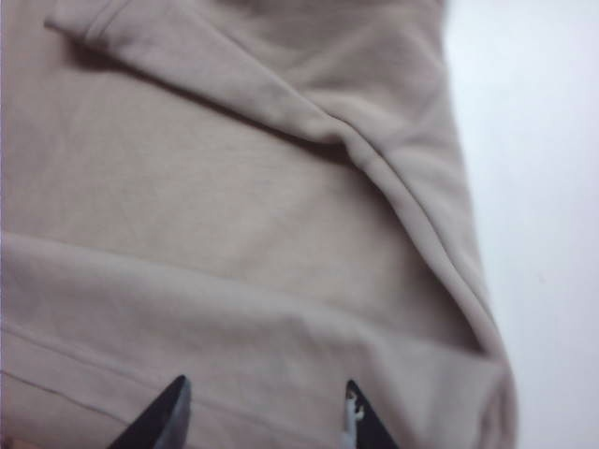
<question>What's the forward offset of the beige cloth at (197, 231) from the fingertips along the tool axis, in inches? Roughly is fine. Format: JSON</question>
<answer>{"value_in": 4}</answer>
<question>Estimate how far the beige cloth sits to the left or right of the gripper tips. Give it in inches. Roughly is fine. Format: JSON Count right as positive.</question>
<answer>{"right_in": -2}</answer>
